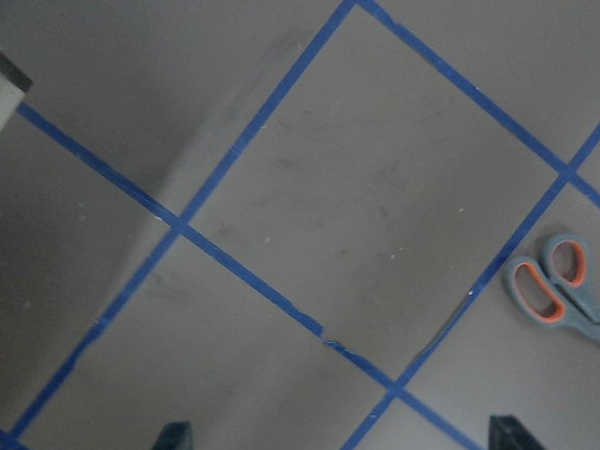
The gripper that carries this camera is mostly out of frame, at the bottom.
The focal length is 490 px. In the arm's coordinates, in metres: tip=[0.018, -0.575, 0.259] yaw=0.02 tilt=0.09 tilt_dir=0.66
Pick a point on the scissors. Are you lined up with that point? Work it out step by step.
Scissors: pixel (563, 285)
Where the gripper would land: (295, 306)
Error right in the picture: about 0.232 m
Error up in the picture: about 0.012 m
Picture right, in the arm's axes = (cos(yaw), sin(yaw)) = (cos(0.02), sin(0.02)) = (1.000, 0.020)
Picture up, in the arm's axes = (-sin(yaw), cos(yaw)) = (-0.020, 1.000)
Move = error right * picture right + error up * picture up = 0.232 * (1.000, 0.020) + 0.012 * (-0.020, 1.000) = (0.232, 0.017) m
Goal = tip + move = (0.018, -0.575) + (0.232, 0.017) = (0.250, -0.558) m
Distance to move = sqrt(0.232^2 + 0.017^2) = 0.233 m
Lined up (within 0.02 m)? 0.233 >= 0.02, so no
